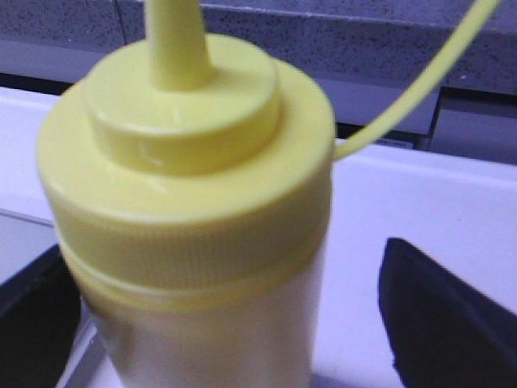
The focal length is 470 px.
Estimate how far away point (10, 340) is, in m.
0.080
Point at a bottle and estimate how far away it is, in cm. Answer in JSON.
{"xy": [186, 157], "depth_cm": 7.3}
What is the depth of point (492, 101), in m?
0.309
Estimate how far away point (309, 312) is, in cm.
11.8
